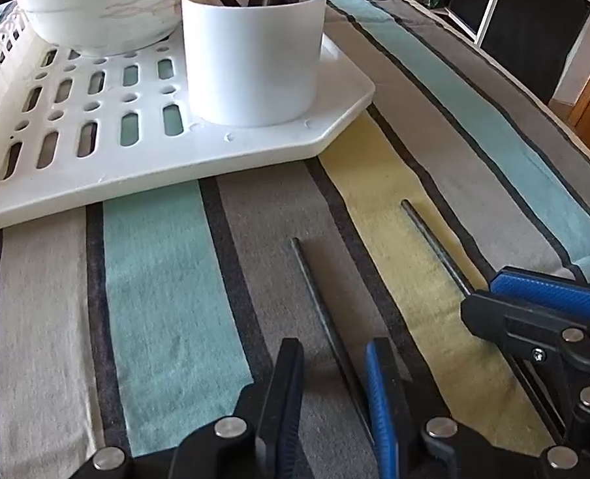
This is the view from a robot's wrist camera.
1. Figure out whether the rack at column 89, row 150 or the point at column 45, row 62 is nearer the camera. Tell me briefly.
The rack at column 89, row 150 is closer.
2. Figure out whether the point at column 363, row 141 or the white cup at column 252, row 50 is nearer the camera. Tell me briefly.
The white cup at column 252, row 50 is closer.
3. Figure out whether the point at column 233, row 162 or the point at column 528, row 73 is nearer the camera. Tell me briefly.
The point at column 233, row 162 is closer.
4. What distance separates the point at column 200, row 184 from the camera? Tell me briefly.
It's 172 mm away.
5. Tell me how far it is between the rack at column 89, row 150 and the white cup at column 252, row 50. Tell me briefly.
Somewhere around 90 mm.
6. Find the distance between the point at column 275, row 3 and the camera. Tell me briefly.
It's about 171 mm away.
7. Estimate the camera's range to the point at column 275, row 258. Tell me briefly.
Approximately 152 mm.
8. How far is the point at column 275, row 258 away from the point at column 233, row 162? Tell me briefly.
43 mm or so.
